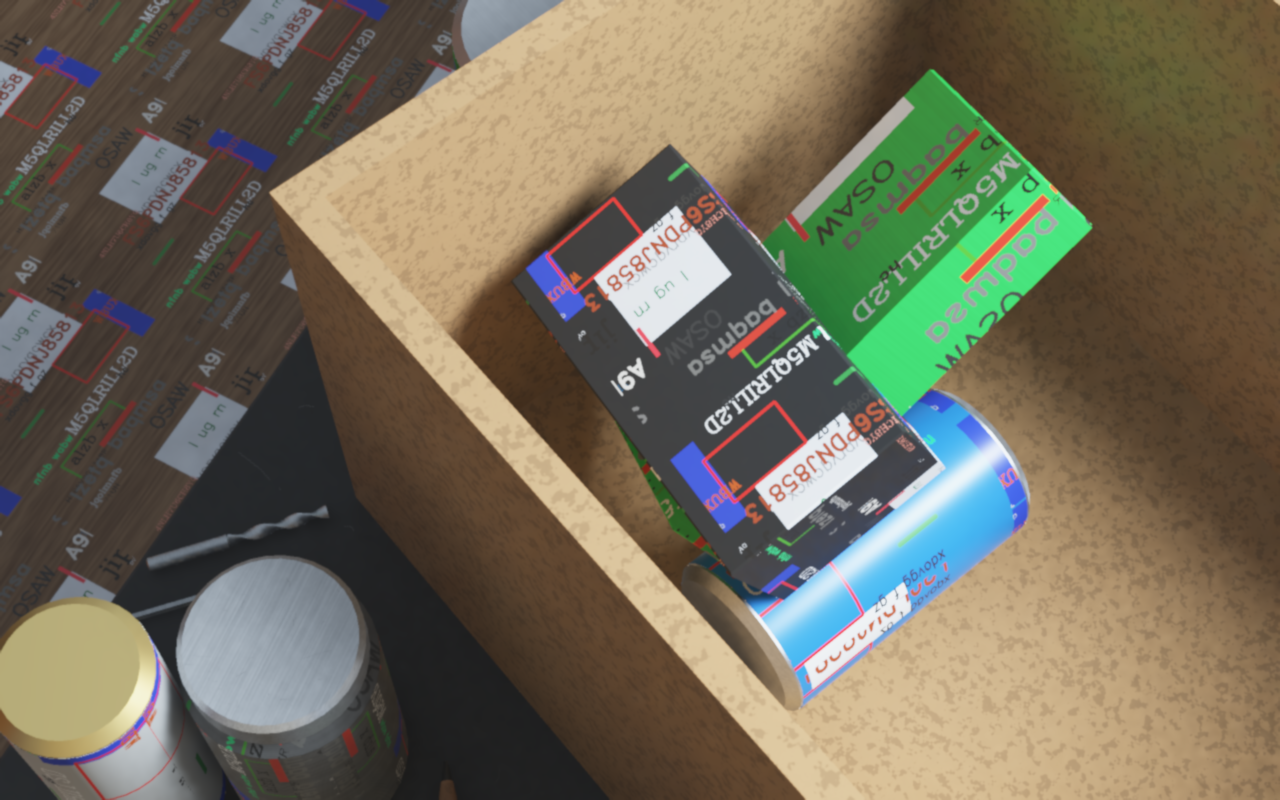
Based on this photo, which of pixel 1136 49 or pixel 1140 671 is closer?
pixel 1136 49

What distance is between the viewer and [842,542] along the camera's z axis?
2.321 feet

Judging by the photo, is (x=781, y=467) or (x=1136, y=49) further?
(x=1136, y=49)

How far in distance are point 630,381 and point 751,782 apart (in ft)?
0.55

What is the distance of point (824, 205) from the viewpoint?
0.74 meters

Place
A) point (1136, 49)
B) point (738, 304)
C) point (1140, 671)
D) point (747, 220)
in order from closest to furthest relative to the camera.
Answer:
point (738, 304), point (1136, 49), point (1140, 671), point (747, 220)

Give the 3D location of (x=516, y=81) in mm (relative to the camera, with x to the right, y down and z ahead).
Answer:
(-39, -100, 644)

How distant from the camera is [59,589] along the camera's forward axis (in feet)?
5.57

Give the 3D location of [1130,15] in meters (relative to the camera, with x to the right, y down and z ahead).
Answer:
(0.171, -0.134, 0.718)

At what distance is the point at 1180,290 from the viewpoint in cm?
79.5

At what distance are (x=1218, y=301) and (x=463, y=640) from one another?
1.033 feet

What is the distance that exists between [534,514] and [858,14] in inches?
11.09

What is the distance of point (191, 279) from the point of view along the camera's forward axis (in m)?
1.83

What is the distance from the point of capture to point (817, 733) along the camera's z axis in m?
0.77

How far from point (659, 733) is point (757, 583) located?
0.261 ft

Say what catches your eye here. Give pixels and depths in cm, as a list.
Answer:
- jar [291,684]: 65.1 cm
- box [724,377]: 67.8 cm

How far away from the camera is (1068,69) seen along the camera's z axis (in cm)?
76.8

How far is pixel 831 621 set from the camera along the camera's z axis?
72.6 cm
